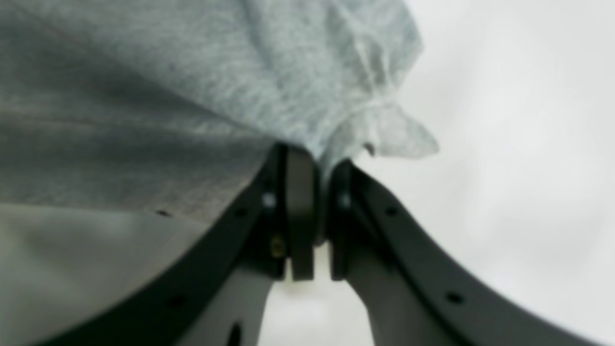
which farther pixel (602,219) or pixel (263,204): Pixel (602,219)
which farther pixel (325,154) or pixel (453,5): Pixel (453,5)
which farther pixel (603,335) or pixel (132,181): Pixel (603,335)
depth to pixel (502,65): 18 centimeters
